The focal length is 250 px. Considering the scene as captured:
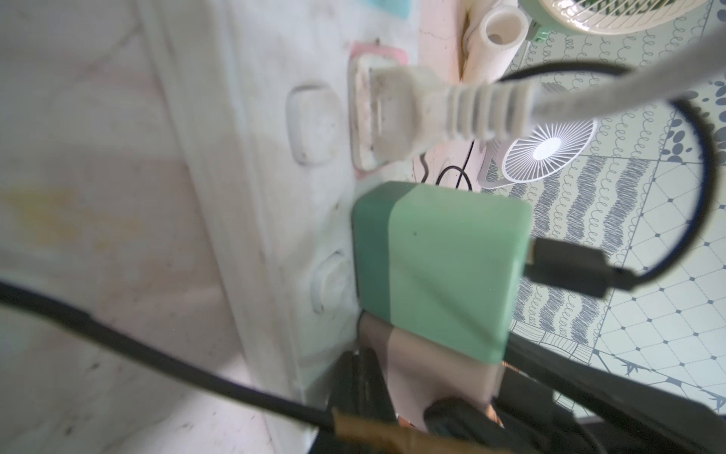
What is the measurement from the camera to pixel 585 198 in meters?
0.489

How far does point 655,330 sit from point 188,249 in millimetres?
727

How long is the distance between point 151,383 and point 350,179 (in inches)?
2.85

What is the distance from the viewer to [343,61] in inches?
2.40

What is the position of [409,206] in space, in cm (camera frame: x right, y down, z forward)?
(1.3, -0.4, 6.5)

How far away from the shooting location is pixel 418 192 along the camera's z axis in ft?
0.233

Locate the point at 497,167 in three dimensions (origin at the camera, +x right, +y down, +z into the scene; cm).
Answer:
(21.3, -7.9, 39.0)

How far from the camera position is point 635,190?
1.484 feet

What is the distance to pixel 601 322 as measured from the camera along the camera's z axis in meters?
0.505

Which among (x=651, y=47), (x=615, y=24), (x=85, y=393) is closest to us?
(x=85, y=393)

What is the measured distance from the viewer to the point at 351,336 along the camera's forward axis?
90 mm

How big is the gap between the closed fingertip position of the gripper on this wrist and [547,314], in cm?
63.5

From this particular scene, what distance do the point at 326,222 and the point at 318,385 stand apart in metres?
0.052

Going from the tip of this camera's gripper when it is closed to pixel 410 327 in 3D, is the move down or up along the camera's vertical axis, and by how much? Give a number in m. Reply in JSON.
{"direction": "up", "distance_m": 0.020}

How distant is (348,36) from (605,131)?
617 millimetres

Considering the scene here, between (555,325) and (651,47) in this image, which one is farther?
(555,325)

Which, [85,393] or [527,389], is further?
[527,389]

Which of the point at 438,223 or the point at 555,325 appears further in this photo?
the point at 555,325

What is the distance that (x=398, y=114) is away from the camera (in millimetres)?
66

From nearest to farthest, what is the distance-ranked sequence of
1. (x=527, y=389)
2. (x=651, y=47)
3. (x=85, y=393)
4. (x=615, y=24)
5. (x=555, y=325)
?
(x=85, y=393) < (x=527, y=389) < (x=615, y=24) < (x=651, y=47) < (x=555, y=325)

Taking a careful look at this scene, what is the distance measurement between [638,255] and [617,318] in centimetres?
12.1

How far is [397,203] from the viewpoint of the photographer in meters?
0.067

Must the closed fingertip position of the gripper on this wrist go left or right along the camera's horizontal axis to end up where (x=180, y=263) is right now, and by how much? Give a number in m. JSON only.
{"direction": "left", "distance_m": 0.046}

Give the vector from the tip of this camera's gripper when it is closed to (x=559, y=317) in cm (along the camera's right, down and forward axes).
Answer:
(42.9, 14.3, 44.9)

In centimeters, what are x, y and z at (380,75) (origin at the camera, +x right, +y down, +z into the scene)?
(0.5, -3.6, 6.6)

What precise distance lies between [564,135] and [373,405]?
433mm

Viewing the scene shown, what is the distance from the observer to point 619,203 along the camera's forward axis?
0.465m
